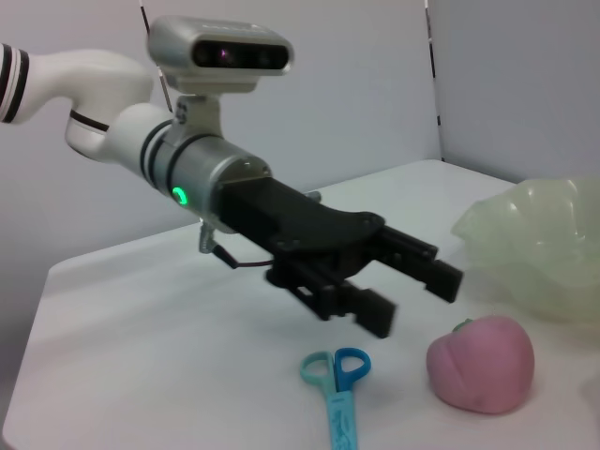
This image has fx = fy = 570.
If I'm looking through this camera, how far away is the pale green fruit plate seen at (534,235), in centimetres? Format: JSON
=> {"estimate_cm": 53.2}
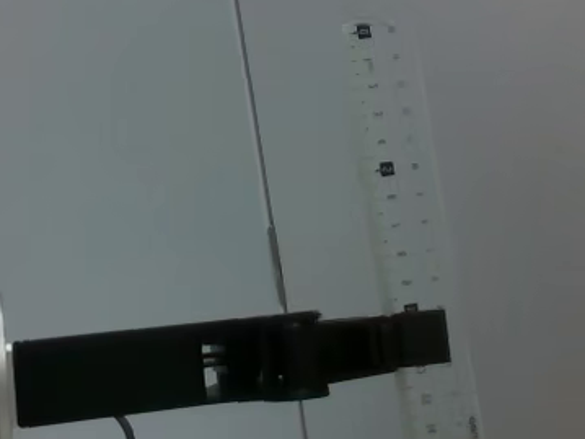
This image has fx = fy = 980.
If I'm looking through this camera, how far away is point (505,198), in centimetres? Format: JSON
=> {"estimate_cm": 48.8}
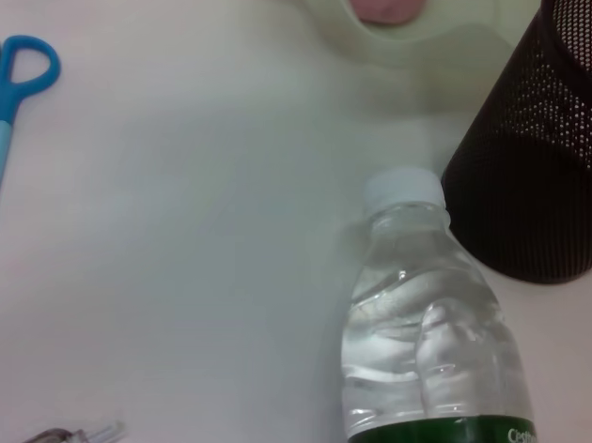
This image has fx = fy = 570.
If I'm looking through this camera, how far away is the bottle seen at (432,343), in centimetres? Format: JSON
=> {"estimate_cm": 17.4}
